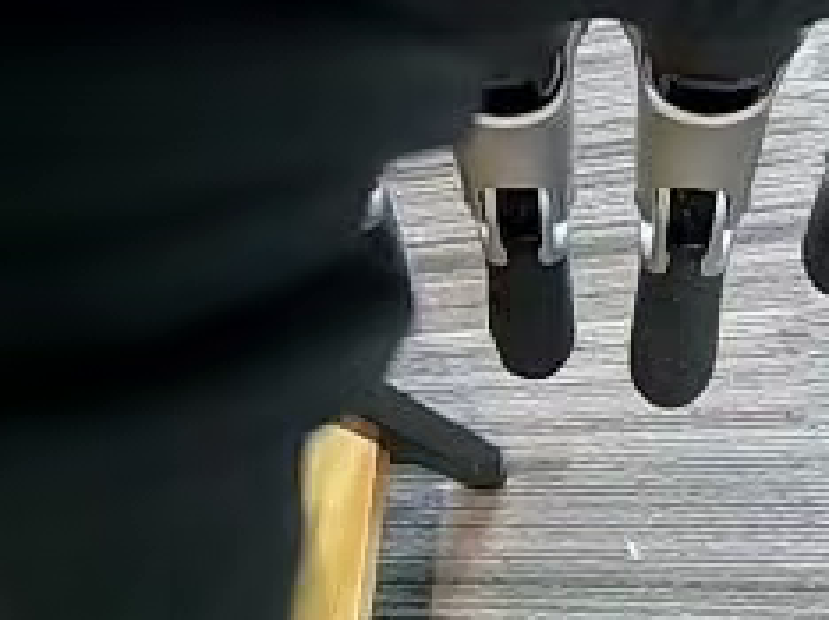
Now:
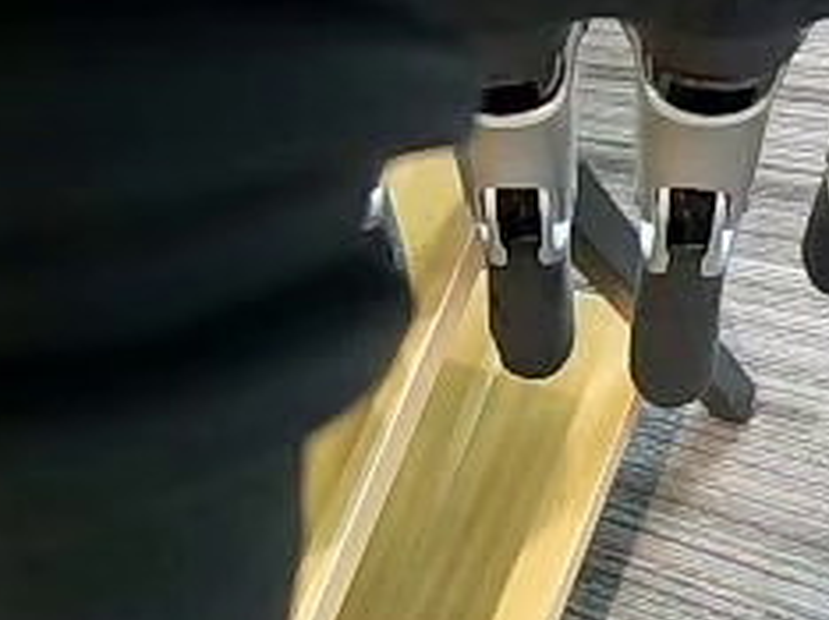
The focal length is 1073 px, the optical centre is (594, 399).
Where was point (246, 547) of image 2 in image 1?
on the gripper
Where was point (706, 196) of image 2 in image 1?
on the gripper
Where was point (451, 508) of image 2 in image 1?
out of view
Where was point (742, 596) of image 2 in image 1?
out of view
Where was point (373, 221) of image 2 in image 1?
on the gripper
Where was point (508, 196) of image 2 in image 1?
on the gripper
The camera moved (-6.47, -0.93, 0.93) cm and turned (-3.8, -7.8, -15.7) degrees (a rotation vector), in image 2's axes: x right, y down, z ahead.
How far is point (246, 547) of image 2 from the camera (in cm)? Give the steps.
Match in image 1: it moves with the camera, so can't triangulate
Estimated depth: about 5.7 cm
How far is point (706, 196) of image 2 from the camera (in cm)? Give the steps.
Match in image 1: it moves with the camera, so can't triangulate
Estimated depth: about 14.4 cm
